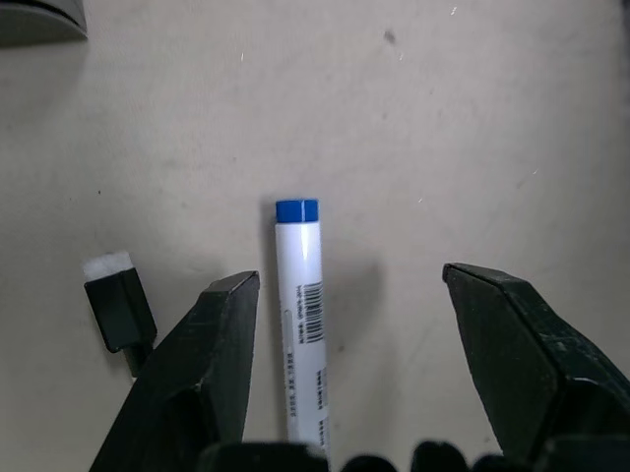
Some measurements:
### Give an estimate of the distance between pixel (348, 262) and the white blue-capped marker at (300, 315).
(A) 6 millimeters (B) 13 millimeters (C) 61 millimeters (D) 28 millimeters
D

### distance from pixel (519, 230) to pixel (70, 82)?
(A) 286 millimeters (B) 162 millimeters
B

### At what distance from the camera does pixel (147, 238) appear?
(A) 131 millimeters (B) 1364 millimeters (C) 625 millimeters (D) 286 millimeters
A

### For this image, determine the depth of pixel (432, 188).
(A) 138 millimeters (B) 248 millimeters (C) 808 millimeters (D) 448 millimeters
A

